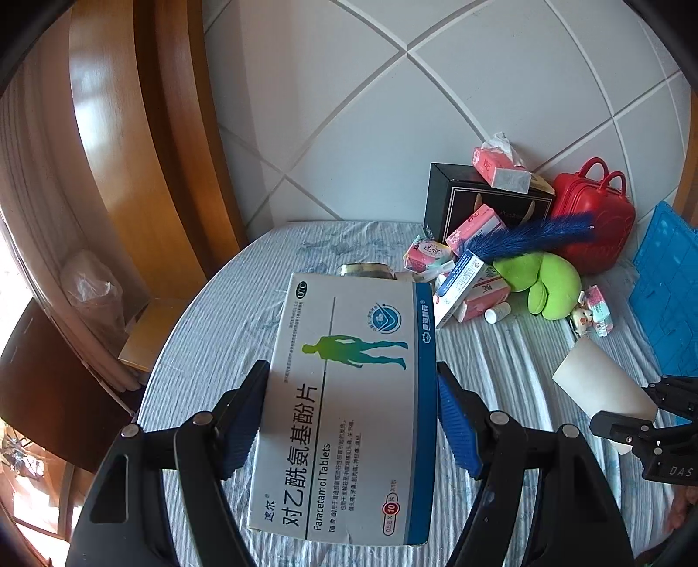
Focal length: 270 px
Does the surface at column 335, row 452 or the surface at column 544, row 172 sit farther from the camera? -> the surface at column 544, row 172
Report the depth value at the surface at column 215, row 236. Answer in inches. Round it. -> 25 in
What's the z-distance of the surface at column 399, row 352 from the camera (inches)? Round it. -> 4 in
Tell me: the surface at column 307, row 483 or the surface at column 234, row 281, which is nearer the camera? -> the surface at column 307, row 483
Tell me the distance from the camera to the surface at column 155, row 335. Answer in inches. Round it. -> 26 in
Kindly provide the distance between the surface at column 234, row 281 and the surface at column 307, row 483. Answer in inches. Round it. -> 21 in
